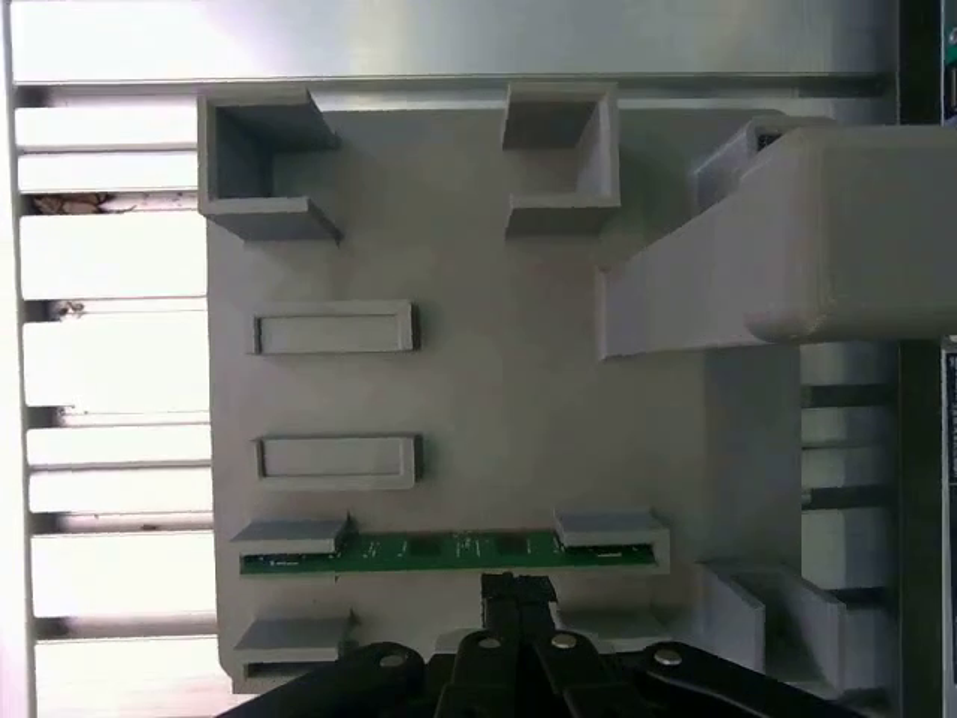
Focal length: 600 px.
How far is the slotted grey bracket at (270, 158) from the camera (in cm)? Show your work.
Real span ≈ 4.6 cm
Edges: (270, 96), (270, 240)
Span in the image = 240 − 96 = 144 px
Distance from the camera = focal length × real span / span in the image = 600 × 4.6 / 144 = 19.2 cm
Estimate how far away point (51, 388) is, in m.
0.219
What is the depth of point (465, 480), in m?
0.215
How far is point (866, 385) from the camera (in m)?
0.225
